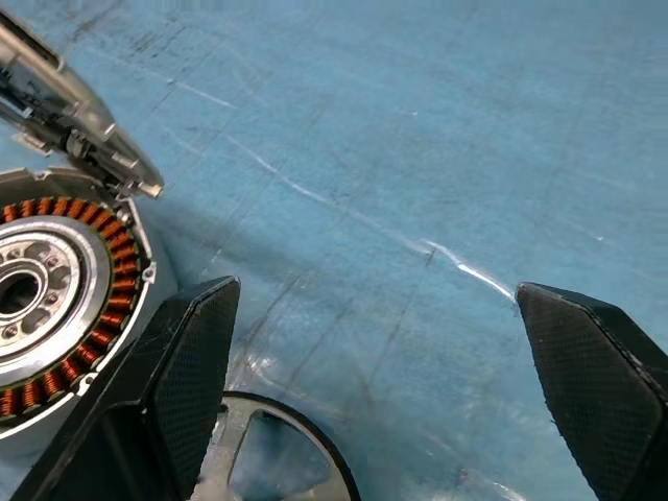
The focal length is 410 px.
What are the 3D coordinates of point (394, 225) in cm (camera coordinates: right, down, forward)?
(2.6, -1.1, 17.3)

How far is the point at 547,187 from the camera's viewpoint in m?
0.178

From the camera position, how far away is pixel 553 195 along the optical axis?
17.6 cm

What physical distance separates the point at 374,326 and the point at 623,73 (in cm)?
18.9

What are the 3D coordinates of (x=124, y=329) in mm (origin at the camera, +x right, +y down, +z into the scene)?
(-66, 24, 130)

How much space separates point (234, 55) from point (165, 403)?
0.703 ft

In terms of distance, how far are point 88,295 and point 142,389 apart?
9.0 centimetres

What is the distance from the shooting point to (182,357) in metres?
0.068

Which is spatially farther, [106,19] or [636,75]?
[106,19]

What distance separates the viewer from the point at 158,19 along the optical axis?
24.8 cm

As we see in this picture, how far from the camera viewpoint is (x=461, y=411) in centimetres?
13.7

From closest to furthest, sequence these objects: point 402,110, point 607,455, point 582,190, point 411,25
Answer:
point 607,455 → point 582,190 → point 402,110 → point 411,25

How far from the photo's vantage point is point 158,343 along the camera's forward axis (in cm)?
6.8

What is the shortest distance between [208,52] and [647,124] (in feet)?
0.749

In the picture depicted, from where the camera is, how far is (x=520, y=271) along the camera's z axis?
160mm

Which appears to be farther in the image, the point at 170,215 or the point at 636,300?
the point at 170,215

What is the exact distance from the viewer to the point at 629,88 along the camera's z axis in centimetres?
20.5

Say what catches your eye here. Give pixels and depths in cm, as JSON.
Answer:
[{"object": "rotor", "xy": [283, 459], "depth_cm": 13.3}]
